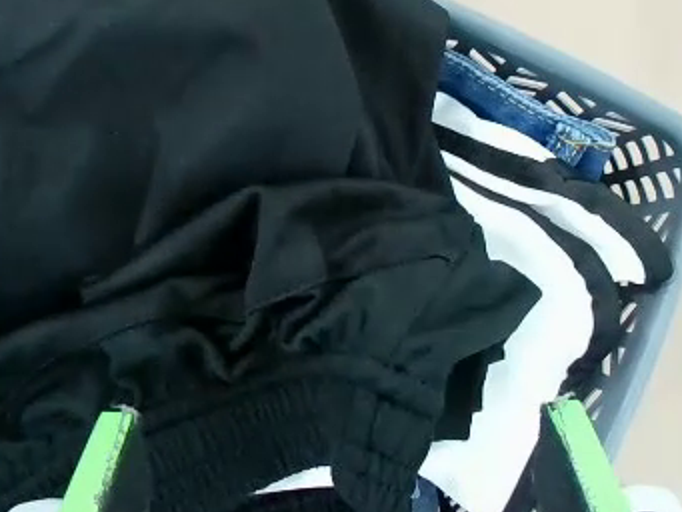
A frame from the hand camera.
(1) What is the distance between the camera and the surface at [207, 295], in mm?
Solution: 183 mm.
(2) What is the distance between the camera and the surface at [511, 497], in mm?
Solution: 248 mm.
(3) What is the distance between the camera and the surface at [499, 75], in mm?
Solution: 241 mm.
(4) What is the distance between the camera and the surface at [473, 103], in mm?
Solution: 244 mm.
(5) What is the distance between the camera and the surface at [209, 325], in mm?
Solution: 184 mm.
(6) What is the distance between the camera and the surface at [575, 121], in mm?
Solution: 232 mm.
